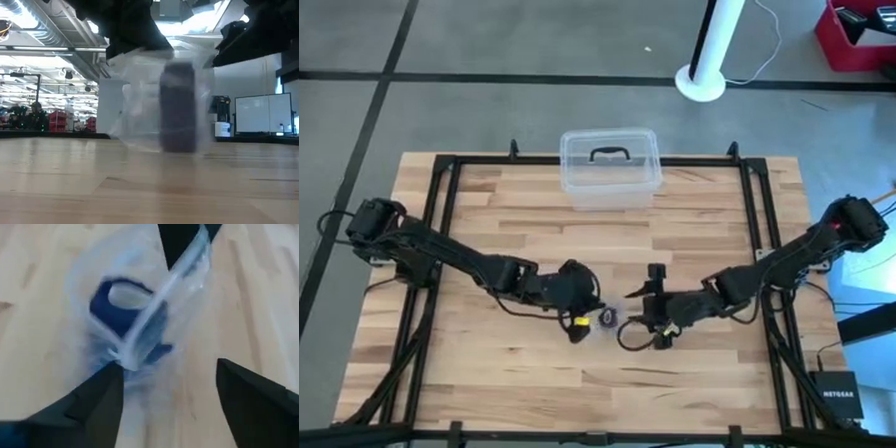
Q: Along the line the hand is pointing, how far ahead of the fingertips does the plastic bag located at (189, 265) lie? I need it in m.
A: ~0.032 metres
Q: Is the plastic bag located at (189, 265) left or right of the gripper, and by how much? I need it in m.
A: 0.010 metres right
Q: What is the vertical displacement of the plastic bag located at (189, 265) from the gripper axis in the gripper's frame? I need it in m.
A: 0.043 metres up
